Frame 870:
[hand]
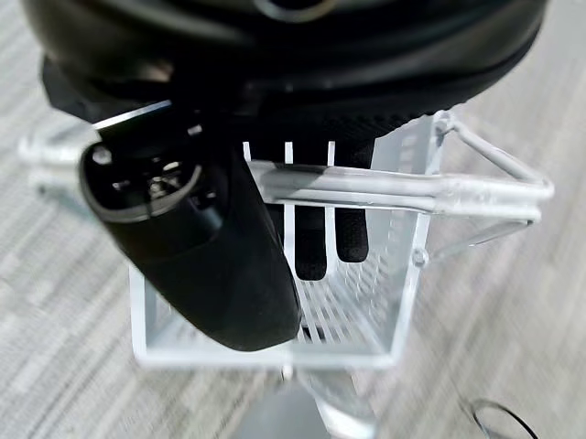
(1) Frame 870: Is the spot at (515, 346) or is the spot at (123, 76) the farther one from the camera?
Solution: spot at (515, 346)
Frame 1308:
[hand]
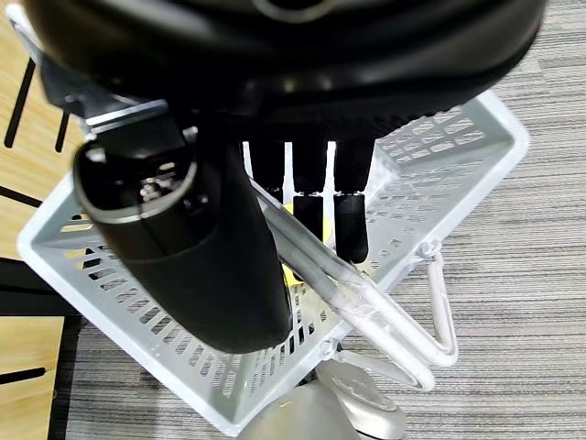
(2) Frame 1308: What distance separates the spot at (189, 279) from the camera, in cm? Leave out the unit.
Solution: 6.8
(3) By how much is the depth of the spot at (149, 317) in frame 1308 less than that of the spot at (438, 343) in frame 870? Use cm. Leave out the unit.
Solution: 30.2
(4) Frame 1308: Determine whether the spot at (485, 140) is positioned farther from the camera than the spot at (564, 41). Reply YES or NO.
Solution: NO
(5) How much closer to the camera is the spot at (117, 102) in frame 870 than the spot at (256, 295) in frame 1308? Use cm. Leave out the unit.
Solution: 3.1
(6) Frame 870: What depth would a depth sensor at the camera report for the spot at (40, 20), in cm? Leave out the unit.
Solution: 4.3
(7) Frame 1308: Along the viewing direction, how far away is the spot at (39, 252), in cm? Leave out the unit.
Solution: 24.5
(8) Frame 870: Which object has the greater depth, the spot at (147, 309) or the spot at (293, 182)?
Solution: spot at (147, 309)
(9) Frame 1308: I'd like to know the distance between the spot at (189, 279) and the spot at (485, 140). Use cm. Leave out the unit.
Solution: 30.8
